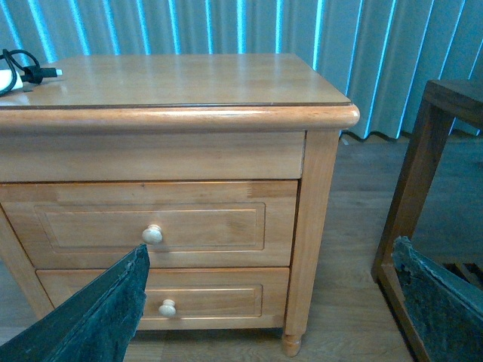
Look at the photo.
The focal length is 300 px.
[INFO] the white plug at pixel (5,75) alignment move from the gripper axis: left: 28.8 centimetres, up: 0.6 centimetres
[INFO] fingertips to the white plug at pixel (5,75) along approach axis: 29.2 centimetres
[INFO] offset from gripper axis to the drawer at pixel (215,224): left: 4.4 centimetres, down: 17.3 centimetres
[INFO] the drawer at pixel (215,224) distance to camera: 39.4 centimetres
